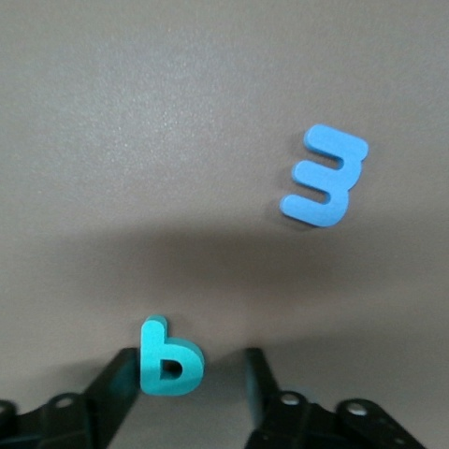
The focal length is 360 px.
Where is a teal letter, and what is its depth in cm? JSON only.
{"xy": [160, 350], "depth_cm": 14.5}
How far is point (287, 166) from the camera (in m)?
0.144
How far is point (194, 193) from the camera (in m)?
0.144
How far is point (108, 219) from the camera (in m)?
0.145
